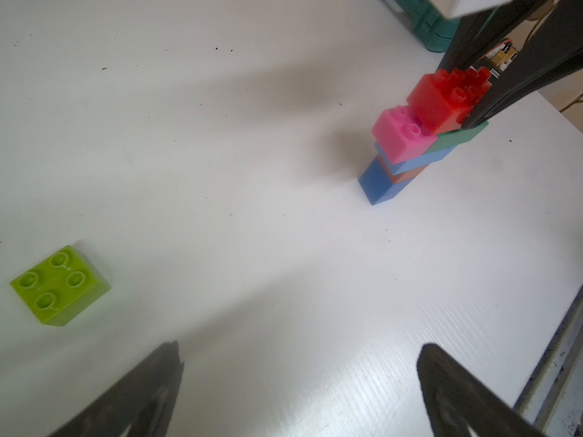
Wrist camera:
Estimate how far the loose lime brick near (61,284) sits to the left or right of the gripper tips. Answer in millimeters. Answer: 141 to the left
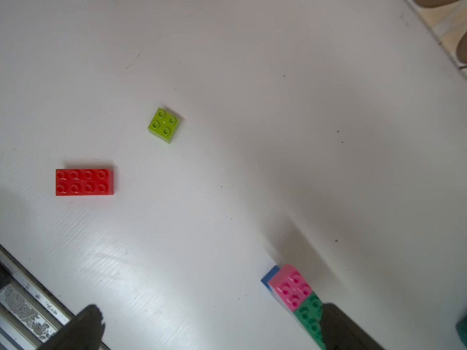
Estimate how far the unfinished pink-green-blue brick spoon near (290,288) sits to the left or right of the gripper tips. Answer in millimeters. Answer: 97 to the right
